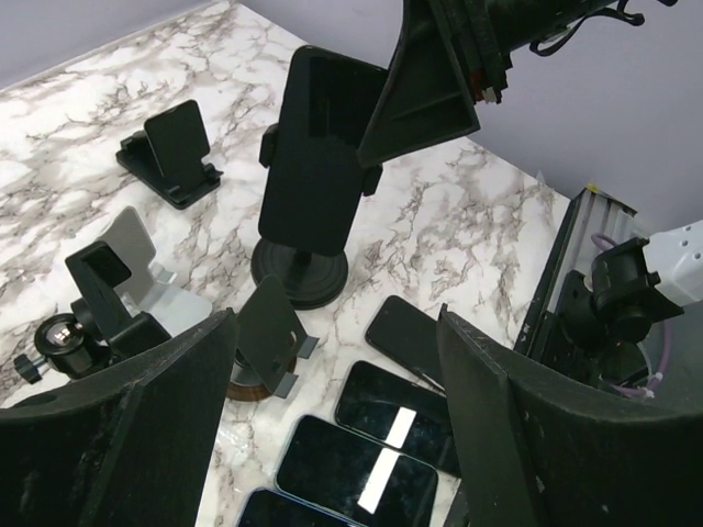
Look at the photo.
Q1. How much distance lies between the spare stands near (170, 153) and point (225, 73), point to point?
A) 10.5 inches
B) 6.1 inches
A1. A

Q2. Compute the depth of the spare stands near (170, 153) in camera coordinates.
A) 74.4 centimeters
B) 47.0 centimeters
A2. B

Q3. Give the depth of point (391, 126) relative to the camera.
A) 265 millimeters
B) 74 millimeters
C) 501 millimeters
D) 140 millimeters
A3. A

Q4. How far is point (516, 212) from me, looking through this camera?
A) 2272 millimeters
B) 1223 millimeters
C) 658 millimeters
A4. C

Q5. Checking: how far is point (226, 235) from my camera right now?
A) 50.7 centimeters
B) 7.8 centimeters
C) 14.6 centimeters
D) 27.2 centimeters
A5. A

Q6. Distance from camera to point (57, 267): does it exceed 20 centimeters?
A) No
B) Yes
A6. B

